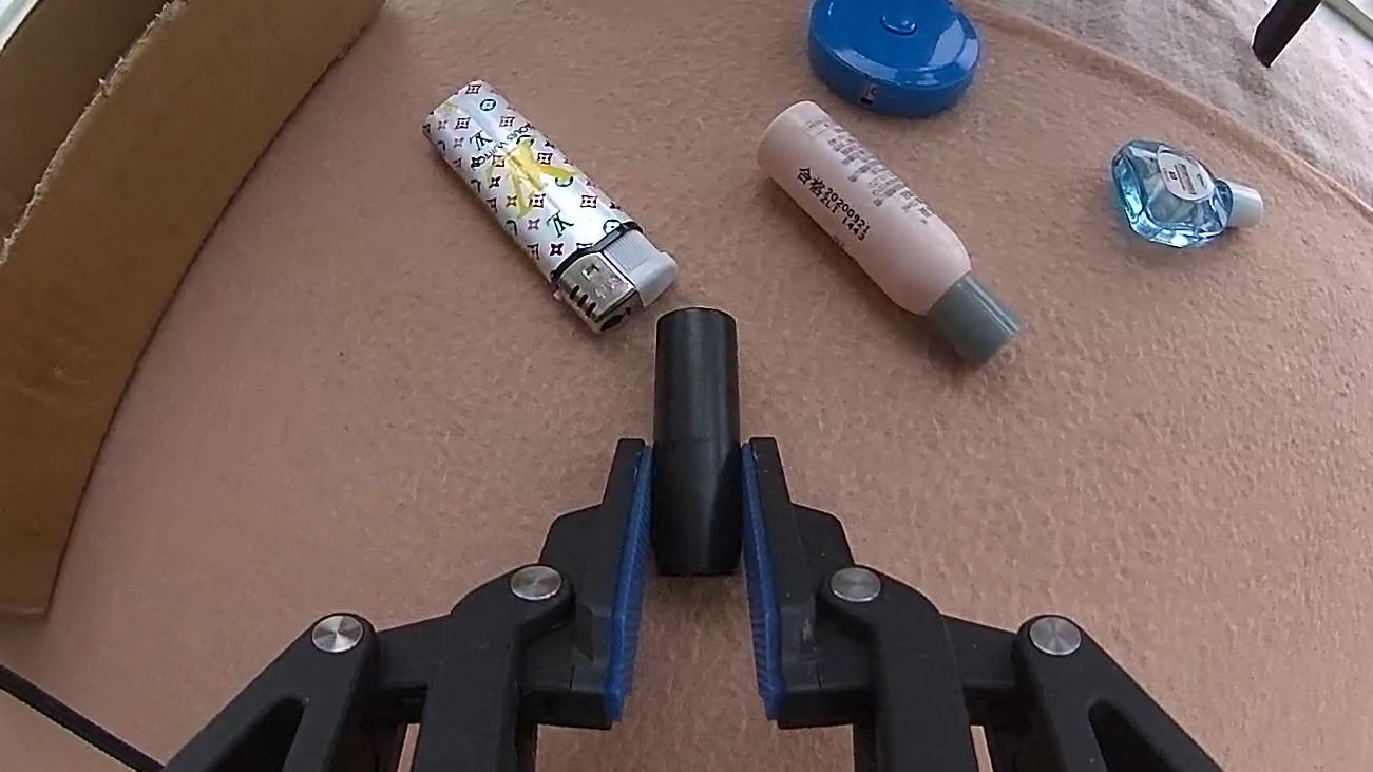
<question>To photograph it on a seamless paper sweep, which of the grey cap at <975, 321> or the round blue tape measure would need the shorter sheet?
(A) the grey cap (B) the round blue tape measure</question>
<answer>(A)</answer>
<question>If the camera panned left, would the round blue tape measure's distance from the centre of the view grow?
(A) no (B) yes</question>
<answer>(B)</answer>
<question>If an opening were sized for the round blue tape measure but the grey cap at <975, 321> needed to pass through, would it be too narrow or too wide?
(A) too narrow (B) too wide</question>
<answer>(B)</answer>
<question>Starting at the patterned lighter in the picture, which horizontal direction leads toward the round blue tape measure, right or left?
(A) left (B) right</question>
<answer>(B)</answer>
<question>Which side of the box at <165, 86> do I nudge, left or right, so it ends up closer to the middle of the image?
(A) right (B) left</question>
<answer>(B)</answer>
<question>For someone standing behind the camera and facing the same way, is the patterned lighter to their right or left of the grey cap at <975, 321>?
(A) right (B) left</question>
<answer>(B)</answer>
